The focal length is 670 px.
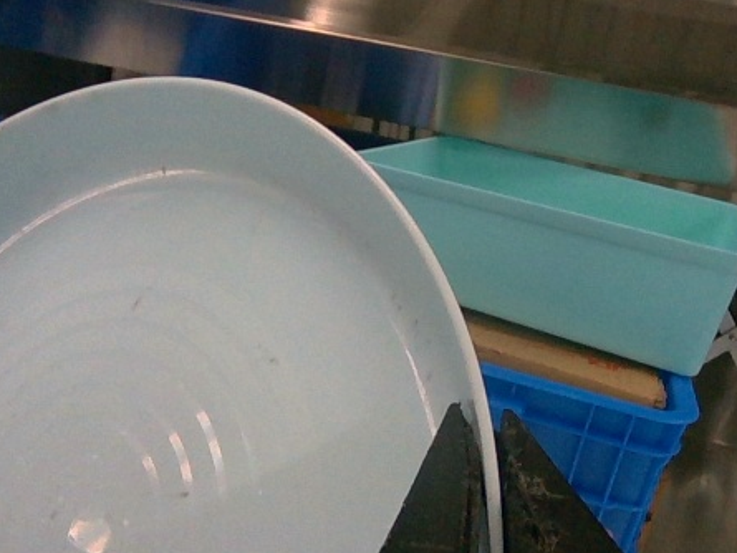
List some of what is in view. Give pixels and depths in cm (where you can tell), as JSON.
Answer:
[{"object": "shelf", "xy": [540, 50]}, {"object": "pale teal box", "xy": [573, 247], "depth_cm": 48.2}]

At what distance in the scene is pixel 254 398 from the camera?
0.409ft

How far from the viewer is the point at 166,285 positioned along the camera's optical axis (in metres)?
0.141

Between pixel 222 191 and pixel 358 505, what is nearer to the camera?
pixel 358 505

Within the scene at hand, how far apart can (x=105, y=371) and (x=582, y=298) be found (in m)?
0.413

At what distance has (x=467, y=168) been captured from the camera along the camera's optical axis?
73.2 centimetres

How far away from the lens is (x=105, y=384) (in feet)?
0.453

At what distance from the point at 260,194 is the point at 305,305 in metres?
0.026

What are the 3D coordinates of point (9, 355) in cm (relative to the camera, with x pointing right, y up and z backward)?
(-7.7, -1.7, -14.9)

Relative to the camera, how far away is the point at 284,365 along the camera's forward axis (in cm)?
12.4

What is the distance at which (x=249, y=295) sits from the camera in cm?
13.2

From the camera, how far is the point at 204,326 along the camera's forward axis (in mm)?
134

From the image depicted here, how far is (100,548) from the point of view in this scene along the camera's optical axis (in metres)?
0.124

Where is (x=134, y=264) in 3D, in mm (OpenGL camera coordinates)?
(-50, 3, -146)

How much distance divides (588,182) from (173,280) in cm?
62.4

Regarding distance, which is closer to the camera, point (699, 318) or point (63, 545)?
point (63, 545)

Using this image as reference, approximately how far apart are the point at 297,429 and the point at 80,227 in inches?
2.86

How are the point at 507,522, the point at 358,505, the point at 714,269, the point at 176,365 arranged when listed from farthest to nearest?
the point at 714,269, the point at 176,365, the point at 358,505, the point at 507,522
